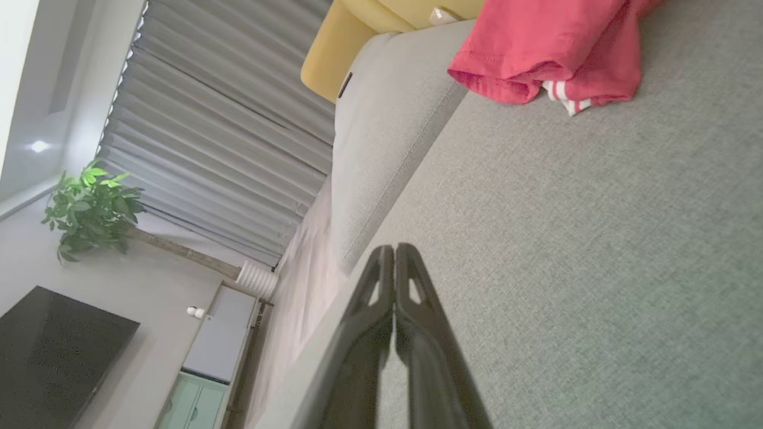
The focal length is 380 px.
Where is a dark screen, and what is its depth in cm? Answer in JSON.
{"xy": [1, 379], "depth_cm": 192.5}
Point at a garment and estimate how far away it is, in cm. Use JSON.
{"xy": [573, 5], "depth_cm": 19.8}
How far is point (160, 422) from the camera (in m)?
2.004
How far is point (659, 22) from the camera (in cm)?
19.7
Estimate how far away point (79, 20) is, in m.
2.912
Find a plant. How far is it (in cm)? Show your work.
Pixel: (88, 208)
Edge pixels: (71, 262), (109, 174)
Span in pixels = √((109 − 71)² + (262 − 174)²) = 96 px
Real span ≈ 80.0 cm
Distance = focal length × real span ÷ span in pixels = 380 × 80.0 ÷ 96 = 316.7 cm
